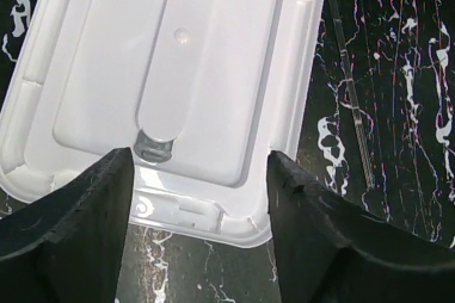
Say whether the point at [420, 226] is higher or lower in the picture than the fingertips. Lower
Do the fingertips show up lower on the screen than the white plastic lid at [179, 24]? Yes
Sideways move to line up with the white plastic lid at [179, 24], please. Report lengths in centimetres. Left 1.8 centimetres
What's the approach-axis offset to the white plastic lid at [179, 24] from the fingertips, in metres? 0.202 metres
